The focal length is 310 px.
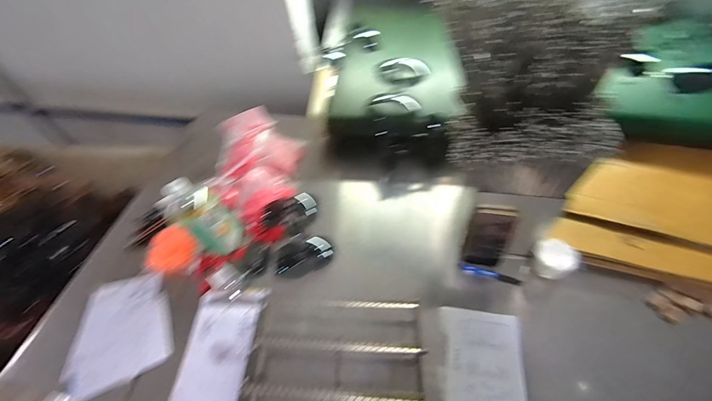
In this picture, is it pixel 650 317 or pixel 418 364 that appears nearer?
pixel 418 364

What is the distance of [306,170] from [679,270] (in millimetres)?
906

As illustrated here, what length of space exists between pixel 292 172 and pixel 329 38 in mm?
456

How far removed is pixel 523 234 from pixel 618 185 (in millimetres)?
292

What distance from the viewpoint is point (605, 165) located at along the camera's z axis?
2.480 feet

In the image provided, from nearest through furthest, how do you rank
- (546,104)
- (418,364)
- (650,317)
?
(546,104) → (418,364) → (650,317)

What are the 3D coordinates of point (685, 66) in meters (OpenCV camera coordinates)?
(0.824, -0.336, 0.775)

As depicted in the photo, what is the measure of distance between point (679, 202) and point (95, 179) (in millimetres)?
1847

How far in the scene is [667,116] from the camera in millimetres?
772

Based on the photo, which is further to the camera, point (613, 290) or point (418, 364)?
point (613, 290)

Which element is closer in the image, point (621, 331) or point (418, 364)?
point (418, 364)

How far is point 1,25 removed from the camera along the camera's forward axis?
4.475 ft

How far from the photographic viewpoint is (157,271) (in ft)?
2.353

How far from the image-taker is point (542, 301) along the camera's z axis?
743 millimetres

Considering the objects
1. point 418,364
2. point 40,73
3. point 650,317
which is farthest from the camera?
point 40,73

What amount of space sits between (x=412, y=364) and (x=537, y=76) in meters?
0.494

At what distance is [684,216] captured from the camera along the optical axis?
72.3 centimetres

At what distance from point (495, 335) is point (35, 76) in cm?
223.7

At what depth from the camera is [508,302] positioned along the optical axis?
0.787 meters

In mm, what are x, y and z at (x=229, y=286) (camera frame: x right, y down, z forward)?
(-277, 190, 682)

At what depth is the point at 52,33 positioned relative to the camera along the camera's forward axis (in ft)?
4.547

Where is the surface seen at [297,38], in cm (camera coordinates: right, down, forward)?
(-19.6, -53.8, 103.2)

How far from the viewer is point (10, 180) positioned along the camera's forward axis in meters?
1.177
